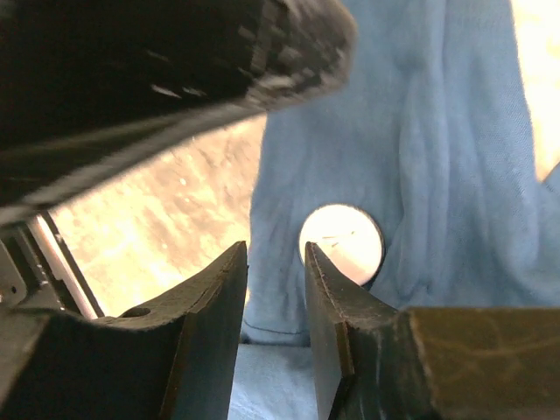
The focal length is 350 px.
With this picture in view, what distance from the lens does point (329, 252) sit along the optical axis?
0.169 meters

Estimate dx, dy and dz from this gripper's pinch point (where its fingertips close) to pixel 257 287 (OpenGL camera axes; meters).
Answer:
(-0.010, -0.023, -0.032)

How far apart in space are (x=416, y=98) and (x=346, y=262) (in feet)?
0.263

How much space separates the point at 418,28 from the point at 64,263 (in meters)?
0.273

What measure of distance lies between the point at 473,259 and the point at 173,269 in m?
0.168

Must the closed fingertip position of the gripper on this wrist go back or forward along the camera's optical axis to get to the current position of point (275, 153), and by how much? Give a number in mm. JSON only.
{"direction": "forward", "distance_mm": 26}

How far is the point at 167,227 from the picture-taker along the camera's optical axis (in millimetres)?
213

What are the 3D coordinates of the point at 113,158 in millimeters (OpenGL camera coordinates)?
(-24, 7, -48)

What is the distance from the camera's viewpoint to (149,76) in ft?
0.143

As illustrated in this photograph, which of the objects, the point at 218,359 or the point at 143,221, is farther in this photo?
the point at 143,221

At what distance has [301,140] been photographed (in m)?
0.169

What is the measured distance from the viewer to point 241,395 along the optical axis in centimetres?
16.9

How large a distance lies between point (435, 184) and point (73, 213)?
237 millimetres

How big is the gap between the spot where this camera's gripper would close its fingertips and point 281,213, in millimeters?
32

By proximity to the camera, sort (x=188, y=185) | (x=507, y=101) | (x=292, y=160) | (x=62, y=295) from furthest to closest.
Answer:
(x=62, y=295), (x=188, y=185), (x=292, y=160), (x=507, y=101)

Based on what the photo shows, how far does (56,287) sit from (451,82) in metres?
0.294

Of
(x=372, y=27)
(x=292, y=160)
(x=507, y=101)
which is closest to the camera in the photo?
(x=507, y=101)

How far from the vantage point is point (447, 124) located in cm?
12.5

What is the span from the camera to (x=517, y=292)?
12.6 centimetres

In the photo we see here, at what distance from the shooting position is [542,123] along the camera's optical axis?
0.446ft

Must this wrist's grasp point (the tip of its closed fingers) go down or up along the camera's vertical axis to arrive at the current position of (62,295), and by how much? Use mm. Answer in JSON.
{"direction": "down", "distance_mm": 48}

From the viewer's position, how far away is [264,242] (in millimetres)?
181

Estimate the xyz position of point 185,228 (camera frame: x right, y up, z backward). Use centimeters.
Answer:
(-6.1, -1.2, -20.8)

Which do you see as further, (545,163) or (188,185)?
(188,185)

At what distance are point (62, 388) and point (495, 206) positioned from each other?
0.139 m

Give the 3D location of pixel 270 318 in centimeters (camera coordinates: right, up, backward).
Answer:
(-0.8, -5.7, -17.9)

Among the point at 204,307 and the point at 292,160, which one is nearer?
the point at 204,307
